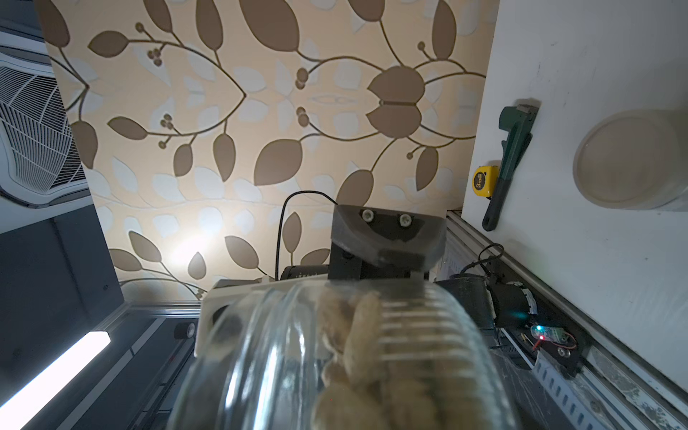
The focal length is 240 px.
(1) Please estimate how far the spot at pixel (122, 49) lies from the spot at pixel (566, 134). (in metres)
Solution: 0.86 m
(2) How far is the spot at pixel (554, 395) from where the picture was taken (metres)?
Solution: 0.34 m
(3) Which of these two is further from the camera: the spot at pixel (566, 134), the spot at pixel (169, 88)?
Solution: the spot at pixel (169, 88)
